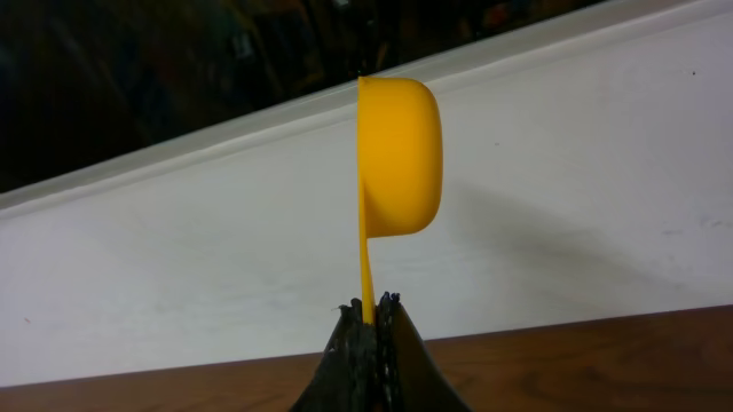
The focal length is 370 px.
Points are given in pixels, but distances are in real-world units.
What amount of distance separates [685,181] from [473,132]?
0.230 m

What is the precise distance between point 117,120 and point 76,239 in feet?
3.572

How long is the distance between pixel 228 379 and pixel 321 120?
46.7cm

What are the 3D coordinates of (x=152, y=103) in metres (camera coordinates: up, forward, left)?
(0.413, 1.512, 0.860)

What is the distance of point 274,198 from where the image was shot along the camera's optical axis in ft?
1.499

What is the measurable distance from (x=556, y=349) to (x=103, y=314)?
2.277 feet

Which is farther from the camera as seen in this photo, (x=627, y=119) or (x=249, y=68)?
(x=249, y=68)

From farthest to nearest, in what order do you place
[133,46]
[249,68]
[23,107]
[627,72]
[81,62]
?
1. [249,68]
2. [133,46]
3. [81,62]
4. [23,107]
5. [627,72]

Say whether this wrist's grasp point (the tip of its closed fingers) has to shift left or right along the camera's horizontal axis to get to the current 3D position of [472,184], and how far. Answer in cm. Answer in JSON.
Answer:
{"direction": "right", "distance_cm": 12.3}

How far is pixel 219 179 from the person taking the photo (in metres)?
0.453

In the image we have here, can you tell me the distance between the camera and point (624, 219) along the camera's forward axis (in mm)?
418

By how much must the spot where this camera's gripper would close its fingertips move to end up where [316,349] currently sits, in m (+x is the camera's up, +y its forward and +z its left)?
(-0.197, 0.496, 0.074)

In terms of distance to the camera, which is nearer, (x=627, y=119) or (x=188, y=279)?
(x=627, y=119)

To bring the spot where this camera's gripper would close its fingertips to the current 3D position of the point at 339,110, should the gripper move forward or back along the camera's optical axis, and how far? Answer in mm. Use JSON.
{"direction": "forward", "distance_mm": 299}

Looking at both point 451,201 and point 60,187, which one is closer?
point 451,201

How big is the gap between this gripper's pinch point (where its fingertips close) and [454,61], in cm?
34.3

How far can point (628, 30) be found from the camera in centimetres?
32.9

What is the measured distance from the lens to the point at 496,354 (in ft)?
1.646

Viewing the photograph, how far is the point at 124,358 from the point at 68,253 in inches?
9.53

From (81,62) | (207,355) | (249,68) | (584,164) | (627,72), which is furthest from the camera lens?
(249,68)

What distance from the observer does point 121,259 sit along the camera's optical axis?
0.540 metres

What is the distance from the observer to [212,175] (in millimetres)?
451

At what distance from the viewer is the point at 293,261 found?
1.653 ft

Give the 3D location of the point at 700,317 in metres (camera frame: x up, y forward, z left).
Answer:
(-0.141, 0.457, -0.419)

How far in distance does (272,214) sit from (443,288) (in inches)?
9.70

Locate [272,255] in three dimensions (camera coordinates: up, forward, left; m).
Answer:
(-0.070, 0.503, 0.123)

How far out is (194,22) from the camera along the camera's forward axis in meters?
1.649
